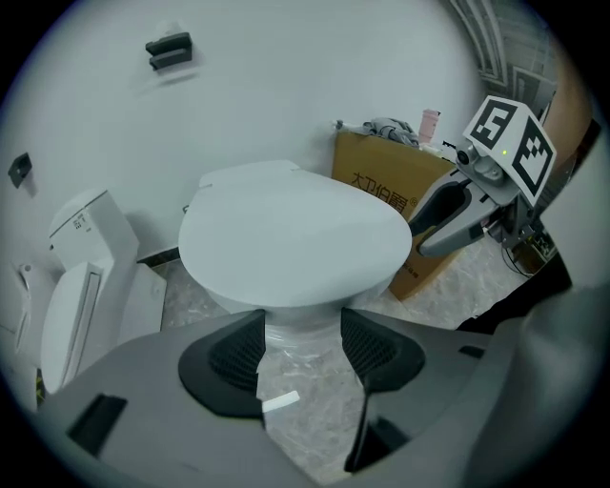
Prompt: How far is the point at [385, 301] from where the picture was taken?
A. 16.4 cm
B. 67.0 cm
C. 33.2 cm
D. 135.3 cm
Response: B

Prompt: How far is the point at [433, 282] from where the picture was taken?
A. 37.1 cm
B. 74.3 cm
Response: B

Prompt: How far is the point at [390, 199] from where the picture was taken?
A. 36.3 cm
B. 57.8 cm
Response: B

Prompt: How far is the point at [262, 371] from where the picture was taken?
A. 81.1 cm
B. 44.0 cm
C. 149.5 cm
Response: B

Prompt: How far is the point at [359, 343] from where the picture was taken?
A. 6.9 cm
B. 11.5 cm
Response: A

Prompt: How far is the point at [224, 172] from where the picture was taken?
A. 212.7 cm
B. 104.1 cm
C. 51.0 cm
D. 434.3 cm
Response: C

